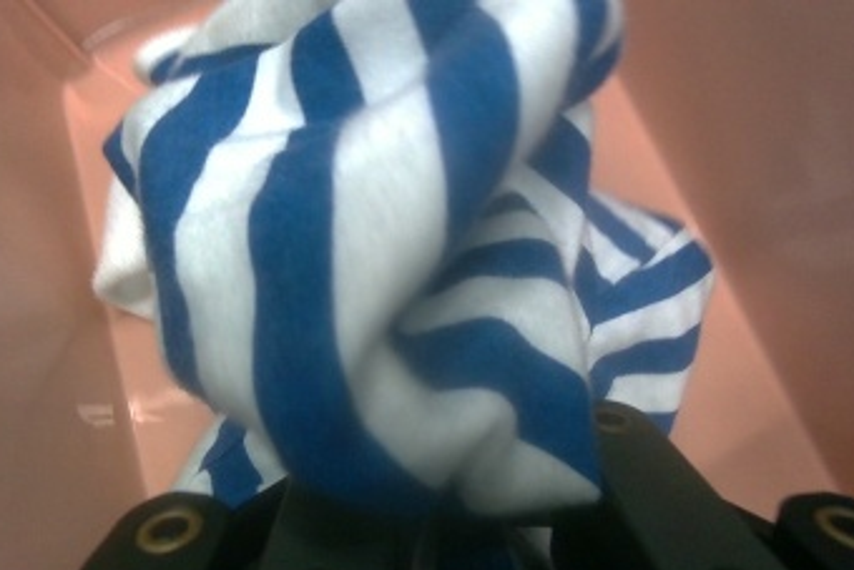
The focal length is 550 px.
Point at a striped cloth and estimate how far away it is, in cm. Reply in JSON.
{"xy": [408, 295], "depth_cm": 6.1}
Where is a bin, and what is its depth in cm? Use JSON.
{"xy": [33, 425], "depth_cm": 12.1}
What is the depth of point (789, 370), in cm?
14.3
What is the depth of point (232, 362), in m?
0.061
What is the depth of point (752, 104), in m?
0.129
